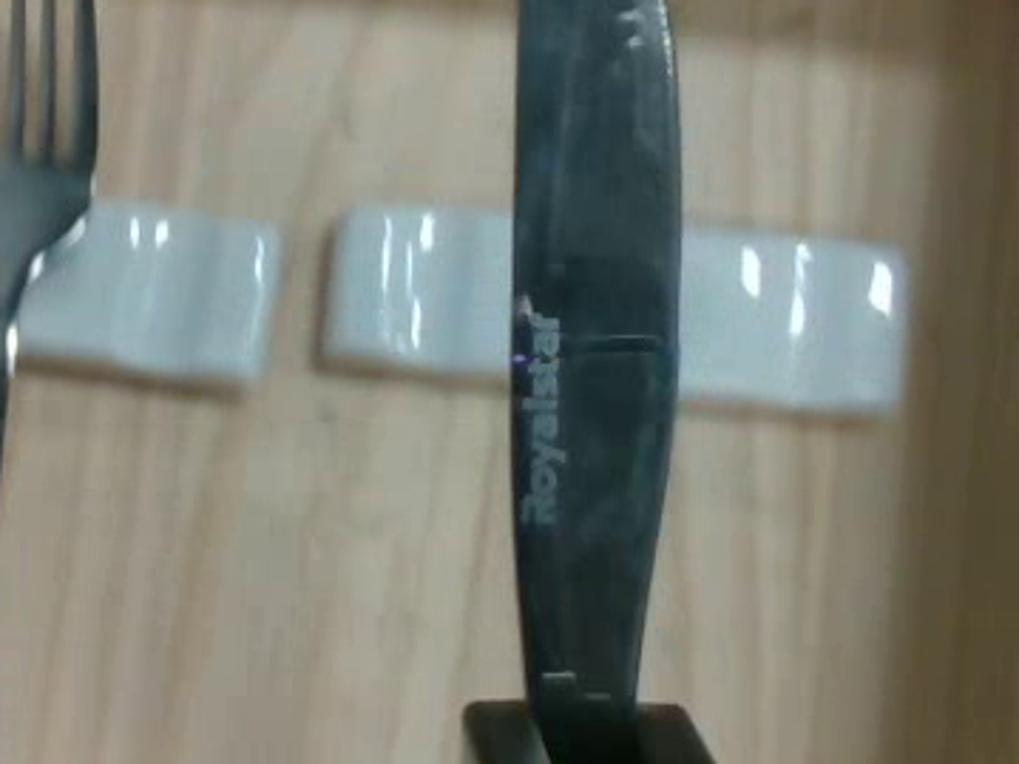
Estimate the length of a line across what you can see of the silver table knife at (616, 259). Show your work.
Physical span ≈ 1.7 cm
Edges: (512, 259), (679, 259)
Apparent span = 679 − 512 = 167 px
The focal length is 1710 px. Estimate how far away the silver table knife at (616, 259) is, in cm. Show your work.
Depth = focal length × physical span ÷ apparent span = 1710 × 1.7 ÷ 167 = 17.4 cm
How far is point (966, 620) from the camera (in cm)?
34.7
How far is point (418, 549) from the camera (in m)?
0.353
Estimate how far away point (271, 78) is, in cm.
36.6
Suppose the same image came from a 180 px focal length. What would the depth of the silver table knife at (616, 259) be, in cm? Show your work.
Depth = focal length × physical span ÷ apparent span = 180 × 1.7 ÷ 167 = 1.8 cm
